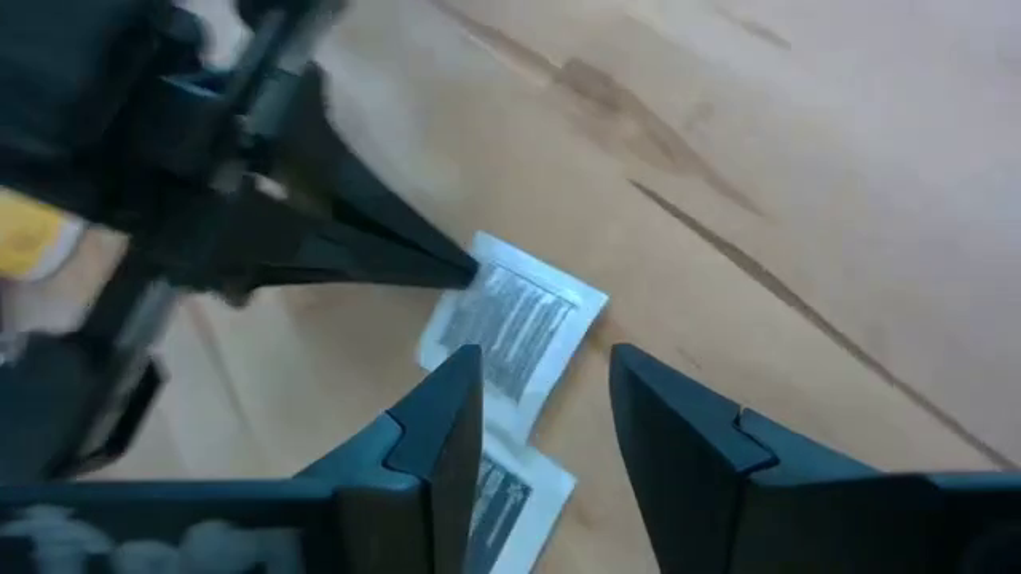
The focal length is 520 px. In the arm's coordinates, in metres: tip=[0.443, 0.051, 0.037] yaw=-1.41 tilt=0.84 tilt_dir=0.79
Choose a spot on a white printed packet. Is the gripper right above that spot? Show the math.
White printed packet: at (527, 310)
Spot straight below the gripper: (632, 387)
Error right in the image ≈ -0.032 m
Error up in the image ≈ 0.026 m
Image right, in the arm's axes = (cos(yaw), sin(yaw)) = (cos(-1.41), sin(-1.41)) = (0.160, -0.987)
Image up, in the arm's axes = (-sin(yaw), cos(yaw)) = (0.987, 0.160)
Move = error right × image right + error up × image up = -0.032 × (0.160, -0.987) + 0.026 × (0.987, 0.160) = (0.021, 0.036) m
New position = tip + move = (0.443, 0.051) + (0.021, 0.036) = (0.464, 0.087) m
Length of the move = √(0.021² + 0.036²) = 0.042 m
Lined up (within 0.02 m)? 0.042 ≥ 0.02, so no
